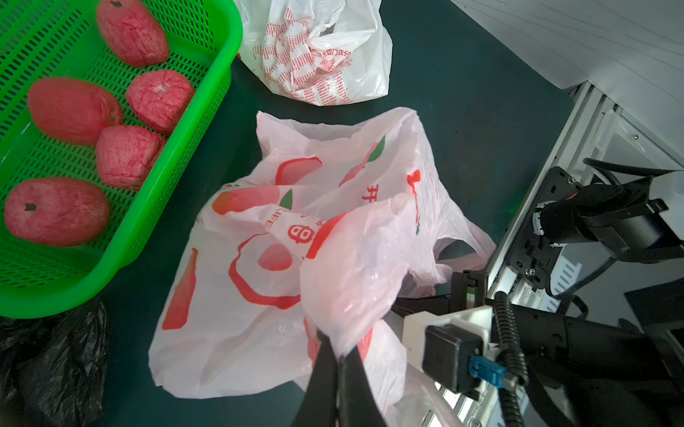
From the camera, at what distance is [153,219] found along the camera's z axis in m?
0.29

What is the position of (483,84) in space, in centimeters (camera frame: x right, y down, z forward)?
(26.6, -21.2, 43.9)

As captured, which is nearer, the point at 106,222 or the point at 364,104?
the point at 106,222

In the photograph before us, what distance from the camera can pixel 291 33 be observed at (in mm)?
292

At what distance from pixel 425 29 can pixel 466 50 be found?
0.09 metres

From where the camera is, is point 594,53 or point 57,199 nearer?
point 57,199

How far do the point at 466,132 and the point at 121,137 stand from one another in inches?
19.13

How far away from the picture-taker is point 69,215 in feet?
0.81

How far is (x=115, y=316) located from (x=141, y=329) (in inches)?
1.30

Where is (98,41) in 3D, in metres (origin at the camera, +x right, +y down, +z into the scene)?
(-0.339, -0.220, 0.336)

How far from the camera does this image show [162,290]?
0.988 feet

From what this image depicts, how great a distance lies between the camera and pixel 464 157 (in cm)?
40.5

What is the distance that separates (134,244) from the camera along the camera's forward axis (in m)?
0.27

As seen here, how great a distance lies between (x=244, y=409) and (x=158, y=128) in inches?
13.26

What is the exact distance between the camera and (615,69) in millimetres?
445

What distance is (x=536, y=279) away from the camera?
14.87 inches

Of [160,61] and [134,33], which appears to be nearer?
[134,33]
